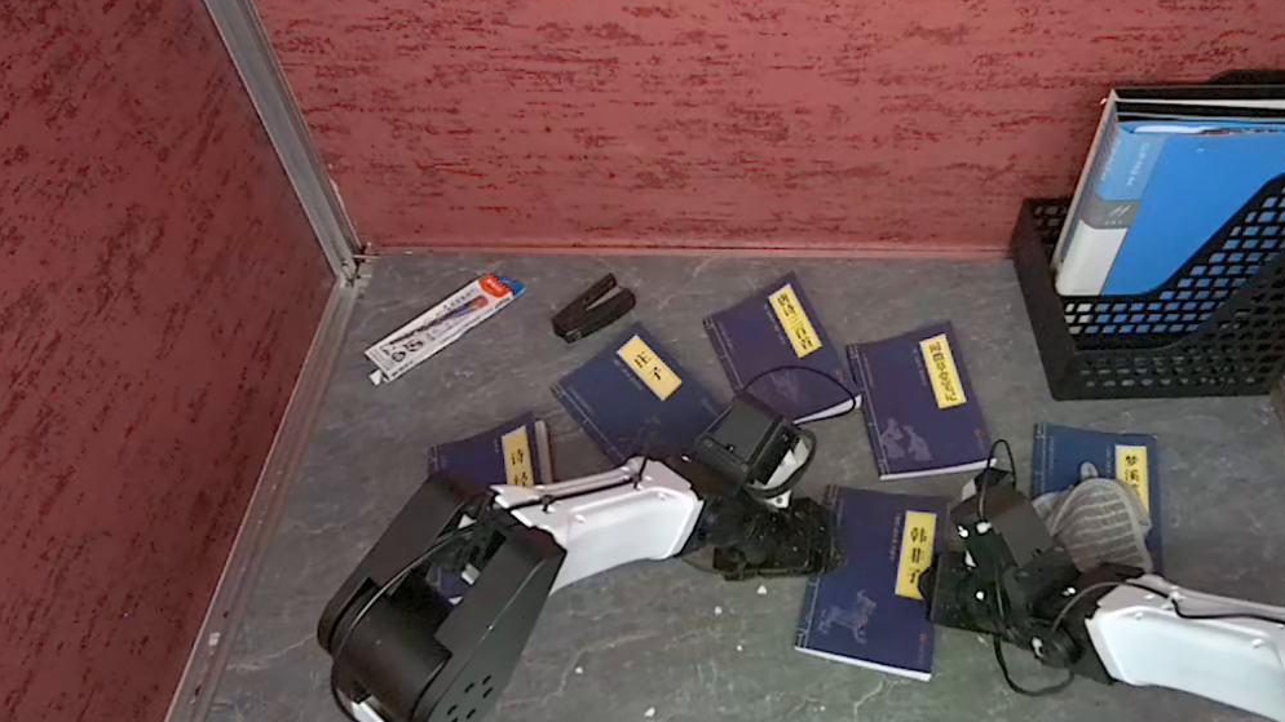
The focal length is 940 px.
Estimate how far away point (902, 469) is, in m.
1.02
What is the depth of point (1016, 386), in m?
1.11
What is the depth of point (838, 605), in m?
0.93
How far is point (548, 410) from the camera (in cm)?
108.2
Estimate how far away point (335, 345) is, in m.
1.17
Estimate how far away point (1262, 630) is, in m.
0.54
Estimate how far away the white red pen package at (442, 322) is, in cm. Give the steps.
Actual size ~ 20.7 cm
Endpoints: (369, 368), (514, 276)
Size in pixels = sqrt((514 - 369)**2 + (368 - 276)**2) = 172 px
Depth = focal length * actual size / size in pixels = 940 * 20.7 / 172 = 113.1 cm
